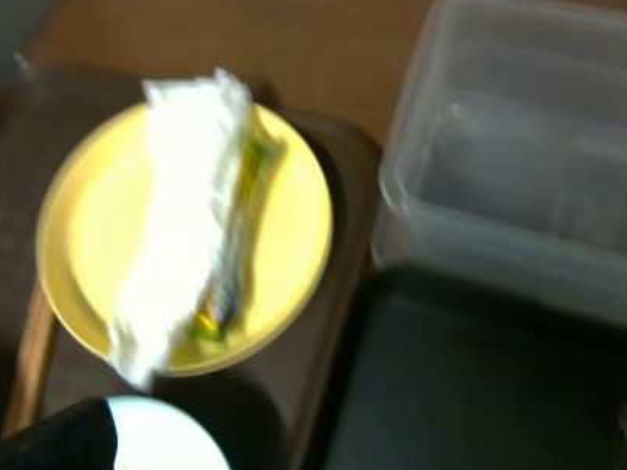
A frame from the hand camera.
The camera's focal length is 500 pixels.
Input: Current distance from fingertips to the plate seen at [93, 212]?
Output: 31 cm
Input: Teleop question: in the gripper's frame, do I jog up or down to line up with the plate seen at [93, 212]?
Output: down
